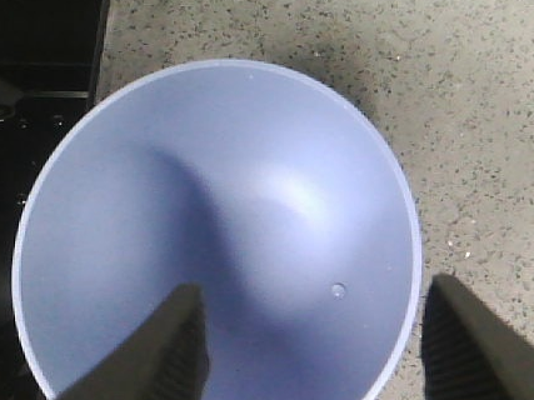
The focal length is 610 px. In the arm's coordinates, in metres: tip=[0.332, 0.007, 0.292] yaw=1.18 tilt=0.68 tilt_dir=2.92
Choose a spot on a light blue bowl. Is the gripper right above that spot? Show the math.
Light blue bowl: pixel (229, 176)
Spot straight below the gripper: (366, 337)
Gap right in the picture ~ -0.061 m
Gap up in the picture ~ 0.074 m
Picture right, in the arm's axes = (cos(yaw), sin(yaw)) = (cos(1.18), sin(1.18)) = (0.381, 0.925)
Picture up, in the arm's axes = (-sin(yaw), cos(yaw)) = (-0.925, 0.381)
Move = gap right * picture right + gap up * picture up = -0.061 * (0.381, 0.925) + 0.074 * (-0.925, 0.381) = (-0.092, -0.028) m
Goal = tip + move = (0.332, 0.007) + (-0.092, -0.028) = (0.240, -0.021) m
Distance to move = sqrt((-0.092)**2 + (-0.028)**2) = 0.096 m
Lined up (within 0.02 m)? 0.096 >= 0.02, so no
